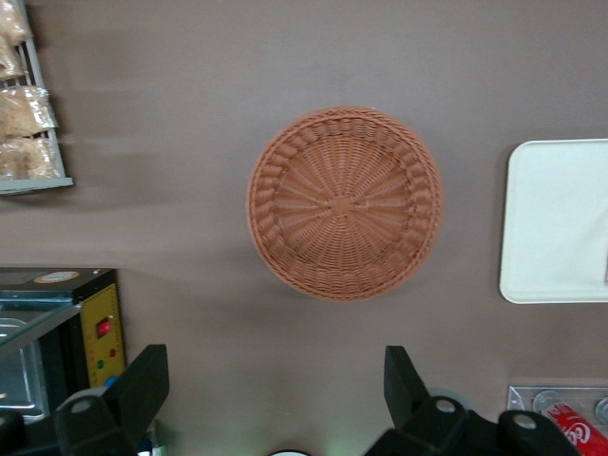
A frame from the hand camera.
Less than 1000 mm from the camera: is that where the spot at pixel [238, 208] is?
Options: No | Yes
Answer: Yes
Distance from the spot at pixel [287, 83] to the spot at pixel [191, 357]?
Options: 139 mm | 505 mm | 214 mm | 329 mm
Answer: 505 mm
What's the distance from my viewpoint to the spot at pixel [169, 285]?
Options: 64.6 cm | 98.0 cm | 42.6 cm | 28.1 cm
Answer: 64.6 cm
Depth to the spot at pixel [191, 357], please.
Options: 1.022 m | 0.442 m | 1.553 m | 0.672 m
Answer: 0.672 m
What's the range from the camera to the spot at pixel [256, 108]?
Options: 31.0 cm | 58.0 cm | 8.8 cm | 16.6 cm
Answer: 58.0 cm
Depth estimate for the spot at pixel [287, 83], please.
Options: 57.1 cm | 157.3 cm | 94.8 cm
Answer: 57.1 cm
